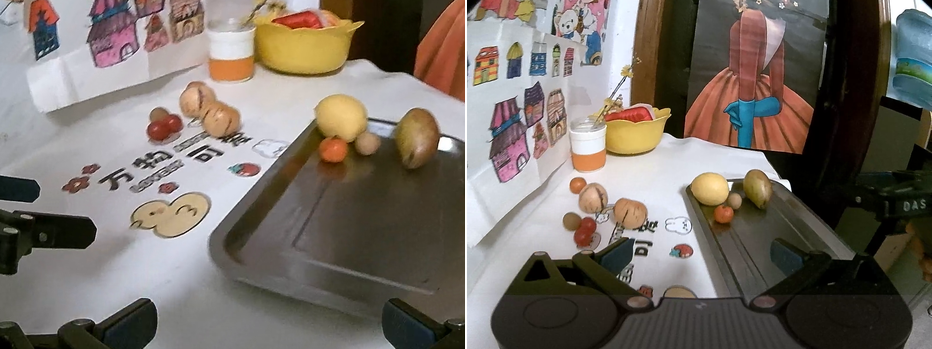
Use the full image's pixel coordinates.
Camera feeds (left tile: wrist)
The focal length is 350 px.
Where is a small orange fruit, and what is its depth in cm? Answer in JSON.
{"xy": [333, 150], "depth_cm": 34.4}
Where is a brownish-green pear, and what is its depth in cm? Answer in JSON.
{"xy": [418, 136], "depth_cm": 33.2}
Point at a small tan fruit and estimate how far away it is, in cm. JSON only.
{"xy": [367, 142], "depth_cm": 35.7}
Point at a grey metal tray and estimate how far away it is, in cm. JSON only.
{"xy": [382, 241], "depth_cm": 26.1}
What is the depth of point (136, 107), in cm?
48.3
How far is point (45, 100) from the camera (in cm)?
35.9
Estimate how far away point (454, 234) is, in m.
0.260
